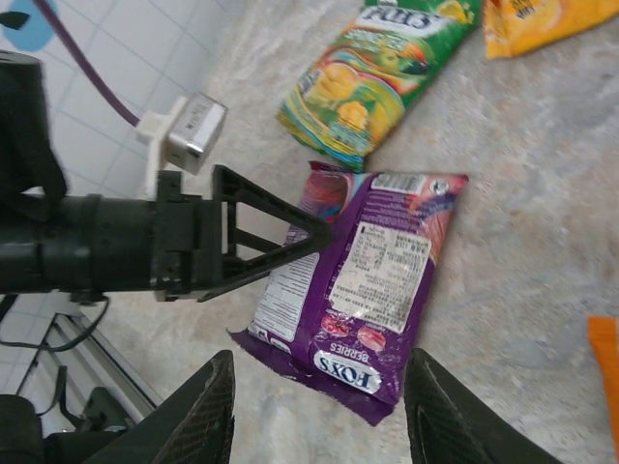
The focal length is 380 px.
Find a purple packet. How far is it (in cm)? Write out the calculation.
Position in the image: (334, 328)
Opposite edges: (307, 384), (405, 173)
Size in the image = √((405 − 307)² + (384 − 173)²) = 233 px
Actual size ≈ 15.0 cm
Distance = focal length × actual size ÷ size in the image = 380 × 15.0 ÷ 233 = 24.5 cm
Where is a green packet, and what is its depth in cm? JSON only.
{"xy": [344, 105], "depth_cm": 29.7}
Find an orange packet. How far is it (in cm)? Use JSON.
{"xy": [518, 26], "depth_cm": 23.7}
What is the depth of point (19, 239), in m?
0.189
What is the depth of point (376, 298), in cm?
22.8
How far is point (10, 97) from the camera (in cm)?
16.4
